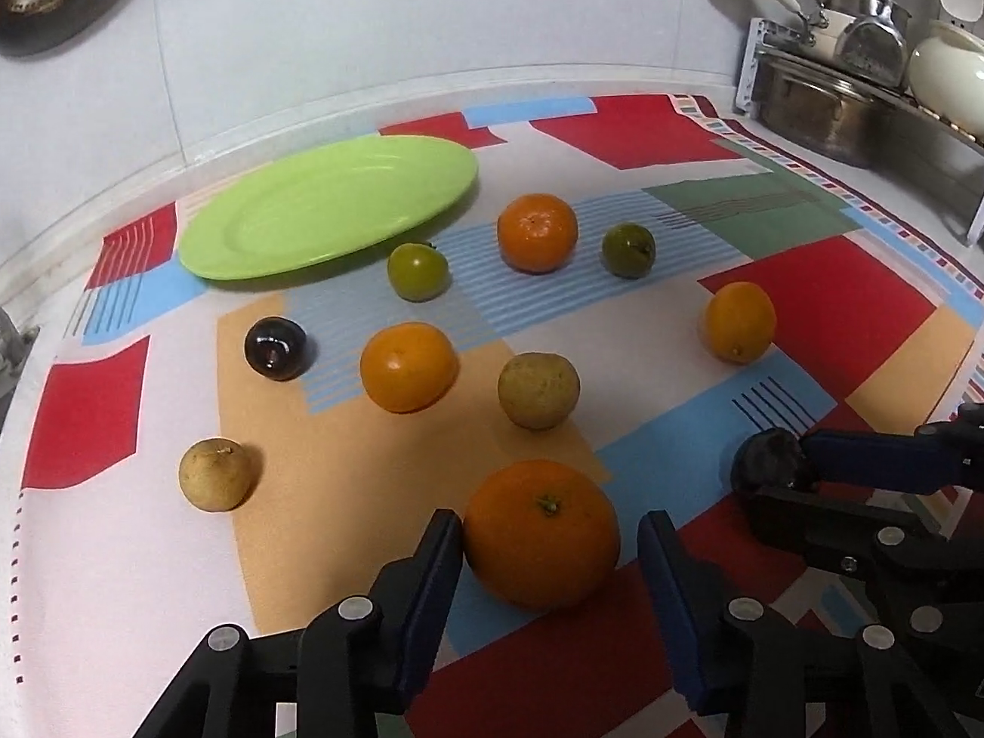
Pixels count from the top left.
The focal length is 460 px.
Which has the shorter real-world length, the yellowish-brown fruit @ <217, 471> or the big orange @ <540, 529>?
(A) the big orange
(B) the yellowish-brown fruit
B
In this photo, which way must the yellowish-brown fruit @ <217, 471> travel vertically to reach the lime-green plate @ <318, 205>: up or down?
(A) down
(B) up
B
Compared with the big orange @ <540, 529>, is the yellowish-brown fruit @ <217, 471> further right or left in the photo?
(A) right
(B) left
B
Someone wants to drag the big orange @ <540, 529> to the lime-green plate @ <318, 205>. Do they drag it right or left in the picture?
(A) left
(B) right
A
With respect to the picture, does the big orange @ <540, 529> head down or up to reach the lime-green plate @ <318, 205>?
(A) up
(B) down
A
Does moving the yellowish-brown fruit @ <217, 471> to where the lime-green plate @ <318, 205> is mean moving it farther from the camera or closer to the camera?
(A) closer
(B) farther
B
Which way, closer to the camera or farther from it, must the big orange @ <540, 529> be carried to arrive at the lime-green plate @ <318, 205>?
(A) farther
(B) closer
A
